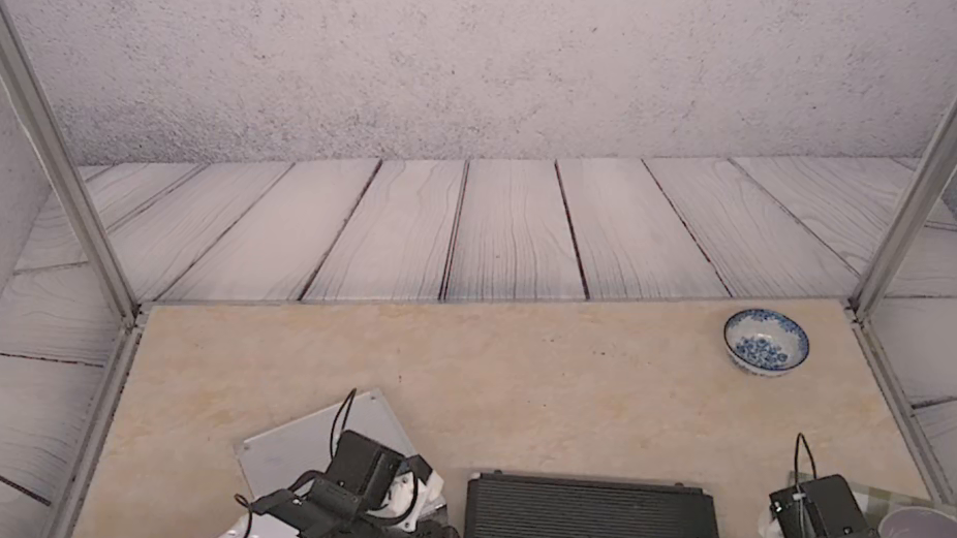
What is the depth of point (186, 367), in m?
1.168
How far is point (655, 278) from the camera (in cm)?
123.8
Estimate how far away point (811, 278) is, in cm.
124.1
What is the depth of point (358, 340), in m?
1.192
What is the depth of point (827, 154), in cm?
107.0
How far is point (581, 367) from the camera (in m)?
1.161
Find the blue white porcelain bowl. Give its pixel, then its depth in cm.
(769, 344), 115.7 cm
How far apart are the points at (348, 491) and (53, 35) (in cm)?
68.2
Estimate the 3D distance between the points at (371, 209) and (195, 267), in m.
0.308
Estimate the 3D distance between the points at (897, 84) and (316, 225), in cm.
79.6
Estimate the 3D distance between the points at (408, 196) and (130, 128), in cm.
38.1
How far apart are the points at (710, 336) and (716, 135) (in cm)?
30.0
